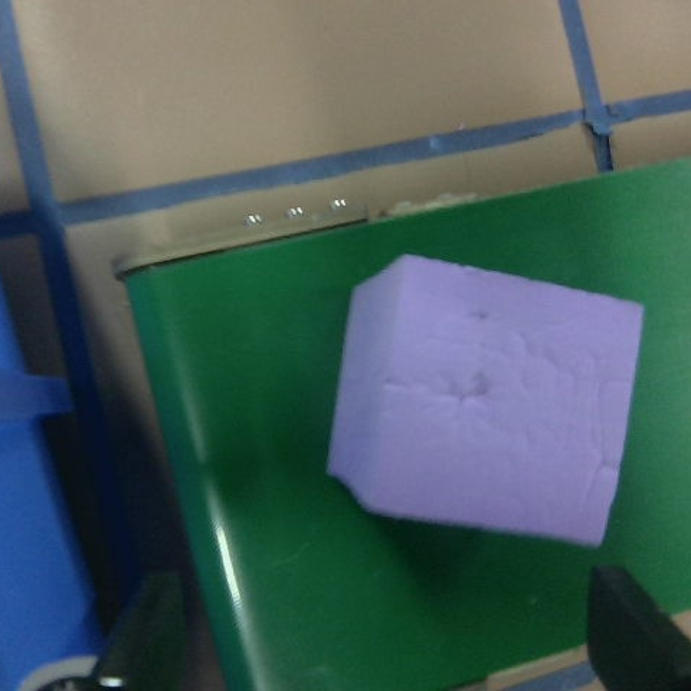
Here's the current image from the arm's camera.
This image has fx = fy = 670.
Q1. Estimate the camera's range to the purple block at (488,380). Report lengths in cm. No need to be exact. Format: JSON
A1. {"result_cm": 17}

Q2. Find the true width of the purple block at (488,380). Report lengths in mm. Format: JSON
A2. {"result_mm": 81}

